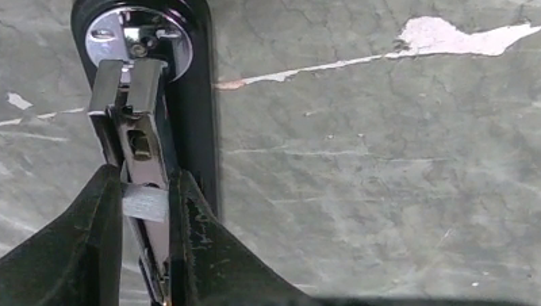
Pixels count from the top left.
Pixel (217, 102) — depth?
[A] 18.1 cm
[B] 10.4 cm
A
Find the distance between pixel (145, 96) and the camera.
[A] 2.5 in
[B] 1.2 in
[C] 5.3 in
C
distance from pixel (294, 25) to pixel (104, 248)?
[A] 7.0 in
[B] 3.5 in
B
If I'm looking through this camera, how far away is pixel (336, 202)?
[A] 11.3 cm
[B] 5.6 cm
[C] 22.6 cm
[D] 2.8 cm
C
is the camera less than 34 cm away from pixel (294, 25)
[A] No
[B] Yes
B
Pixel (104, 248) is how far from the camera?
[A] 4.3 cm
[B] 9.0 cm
B
